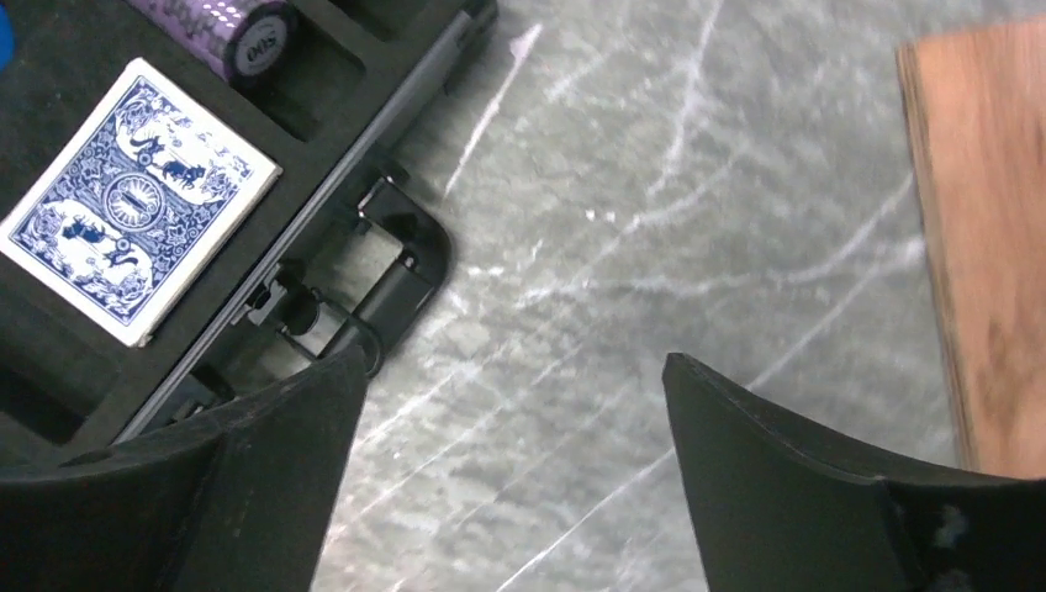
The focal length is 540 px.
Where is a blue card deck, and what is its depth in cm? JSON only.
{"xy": [147, 191], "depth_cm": 20.3}
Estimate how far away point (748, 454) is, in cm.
9.2
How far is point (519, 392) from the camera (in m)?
0.277
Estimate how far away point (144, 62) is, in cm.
20.1
